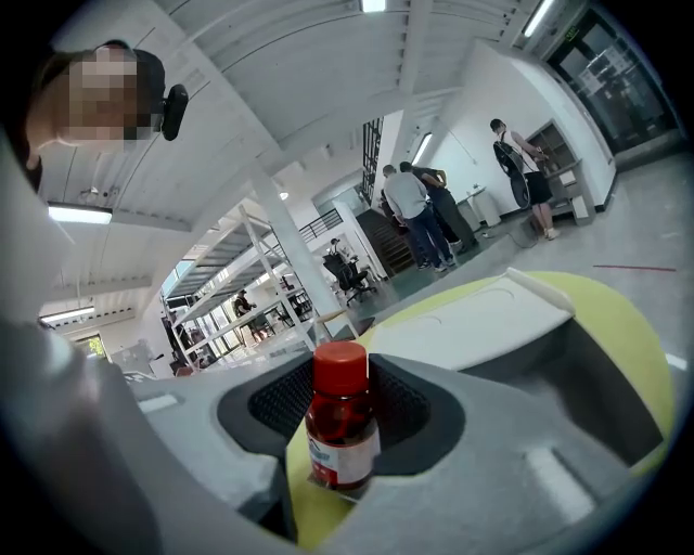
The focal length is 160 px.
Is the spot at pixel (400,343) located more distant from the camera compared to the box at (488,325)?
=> yep
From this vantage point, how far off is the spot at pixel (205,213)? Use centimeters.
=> around 201.5 centimeters
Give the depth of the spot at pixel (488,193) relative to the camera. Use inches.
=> around 93.0 inches
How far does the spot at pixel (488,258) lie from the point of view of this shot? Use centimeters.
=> around 173.3 centimeters
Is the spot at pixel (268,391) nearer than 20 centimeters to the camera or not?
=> yep
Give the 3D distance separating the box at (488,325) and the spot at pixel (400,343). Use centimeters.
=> around 11.2 centimeters
